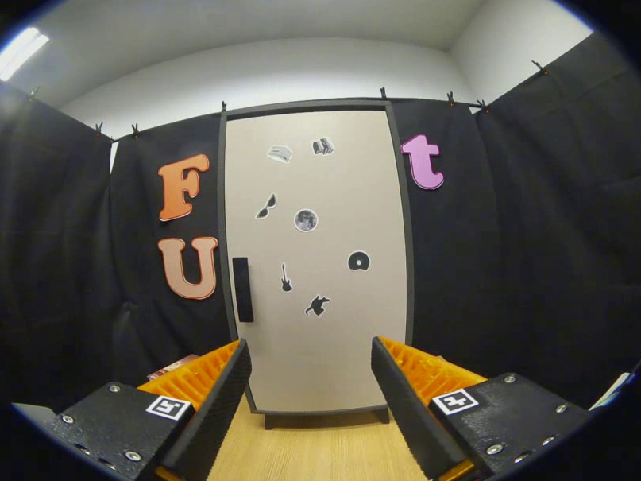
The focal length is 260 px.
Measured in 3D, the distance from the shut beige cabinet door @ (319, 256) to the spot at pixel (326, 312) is 12.6 cm.
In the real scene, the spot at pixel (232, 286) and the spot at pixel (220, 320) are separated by 65.4 cm, point to point.
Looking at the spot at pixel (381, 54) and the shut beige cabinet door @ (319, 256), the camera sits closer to the shut beige cabinet door @ (319, 256).
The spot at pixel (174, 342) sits 100.5 cm from the camera.
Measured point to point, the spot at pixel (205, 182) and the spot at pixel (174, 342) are 85.9 cm apart.
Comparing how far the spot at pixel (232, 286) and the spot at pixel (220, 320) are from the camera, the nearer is the spot at pixel (232, 286).
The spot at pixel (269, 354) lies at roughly 48.3 cm from the camera.
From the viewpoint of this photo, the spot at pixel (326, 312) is 49.0 cm away.
